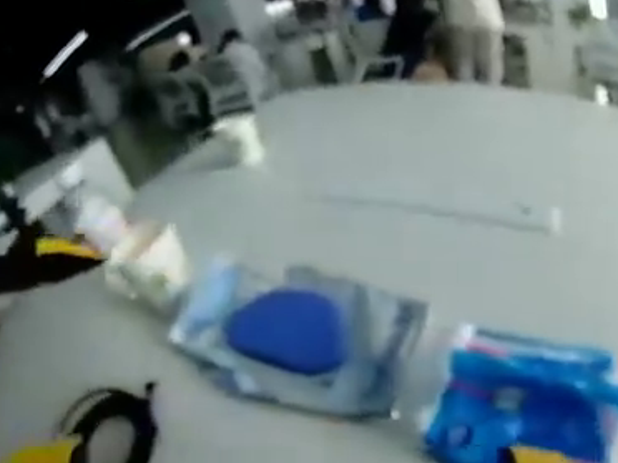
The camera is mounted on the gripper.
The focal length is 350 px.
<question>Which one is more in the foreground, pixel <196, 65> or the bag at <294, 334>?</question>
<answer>the bag at <294, 334></answer>
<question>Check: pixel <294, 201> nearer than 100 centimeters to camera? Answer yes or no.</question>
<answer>yes</answer>
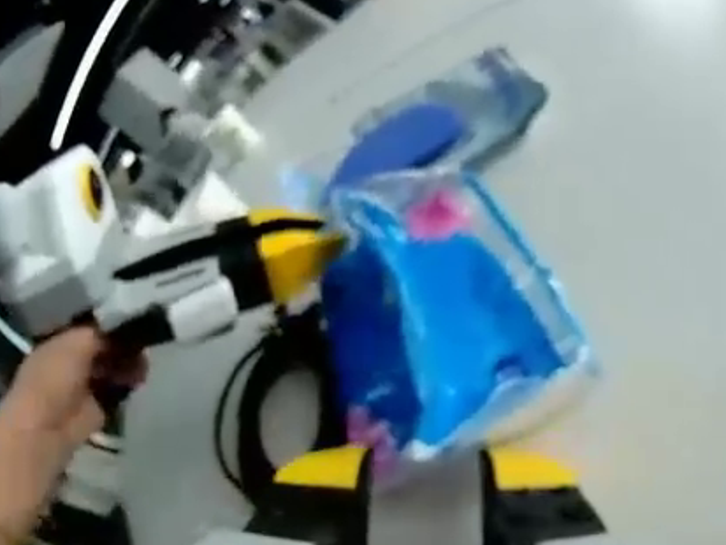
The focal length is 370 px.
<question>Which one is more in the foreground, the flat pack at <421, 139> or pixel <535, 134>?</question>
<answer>pixel <535, 134></answer>
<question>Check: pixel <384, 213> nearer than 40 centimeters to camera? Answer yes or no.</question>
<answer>yes</answer>
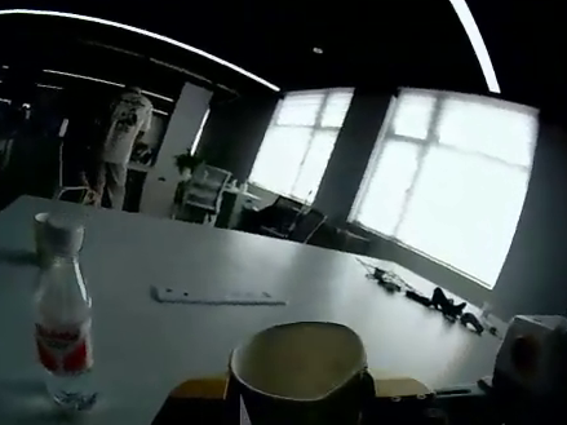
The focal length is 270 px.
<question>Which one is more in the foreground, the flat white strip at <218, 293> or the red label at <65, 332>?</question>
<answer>the red label</answer>
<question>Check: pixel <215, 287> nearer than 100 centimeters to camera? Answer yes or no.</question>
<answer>yes</answer>
